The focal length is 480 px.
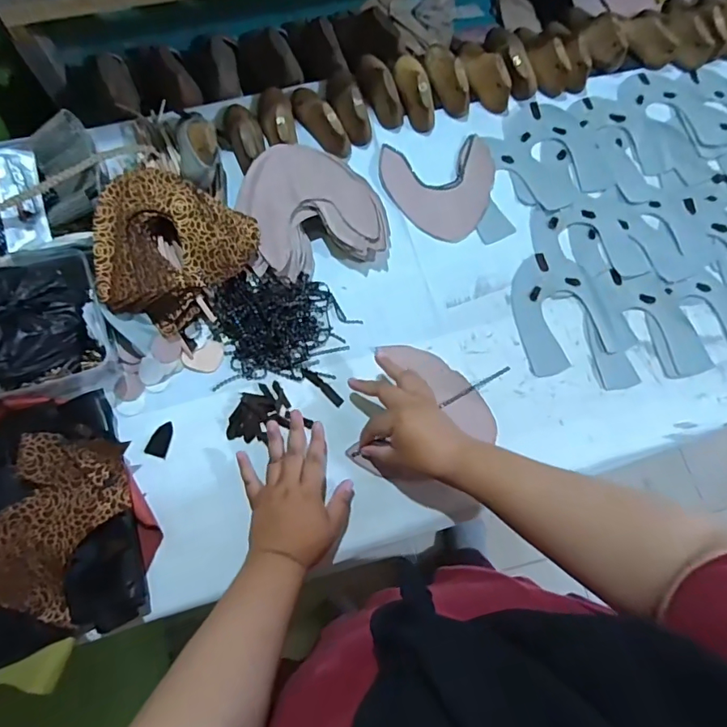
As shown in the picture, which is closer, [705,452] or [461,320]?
[461,320]

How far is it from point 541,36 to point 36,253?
835 millimetres

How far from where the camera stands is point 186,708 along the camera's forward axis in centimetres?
34.1

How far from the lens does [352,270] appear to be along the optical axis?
26.04 inches

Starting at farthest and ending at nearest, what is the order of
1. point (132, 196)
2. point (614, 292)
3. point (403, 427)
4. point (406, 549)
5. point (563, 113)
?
point (406, 549) > point (563, 113) > point (614, 292) > point (132, 196) > point (403, 427)

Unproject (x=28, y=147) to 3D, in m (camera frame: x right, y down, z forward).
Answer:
(-0.443, -0.285, 0.607)

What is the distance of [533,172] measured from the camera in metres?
0.719

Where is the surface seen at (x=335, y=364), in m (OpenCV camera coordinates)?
(-0.037, 0.001, 0.623)

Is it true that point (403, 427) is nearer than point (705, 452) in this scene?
Yes

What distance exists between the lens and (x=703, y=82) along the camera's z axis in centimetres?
79.0

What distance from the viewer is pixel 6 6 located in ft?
2.041

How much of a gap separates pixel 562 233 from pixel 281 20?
2.494 feet

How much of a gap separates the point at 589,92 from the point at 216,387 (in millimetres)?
750

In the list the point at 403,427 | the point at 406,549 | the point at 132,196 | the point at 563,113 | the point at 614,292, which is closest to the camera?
the point at 403,427

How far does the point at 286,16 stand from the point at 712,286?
0.953 meters

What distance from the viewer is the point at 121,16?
95.4 cm

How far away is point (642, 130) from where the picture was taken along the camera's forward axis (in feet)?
2.439

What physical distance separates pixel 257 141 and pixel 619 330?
22.66 inches

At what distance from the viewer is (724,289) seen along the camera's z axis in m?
0.680

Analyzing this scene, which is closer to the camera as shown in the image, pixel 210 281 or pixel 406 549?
pixel 210 281

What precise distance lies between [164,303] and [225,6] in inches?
31.94

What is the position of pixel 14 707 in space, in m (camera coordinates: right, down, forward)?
(-0.469, 0.461, 0.643)

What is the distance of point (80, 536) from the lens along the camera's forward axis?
509 mm
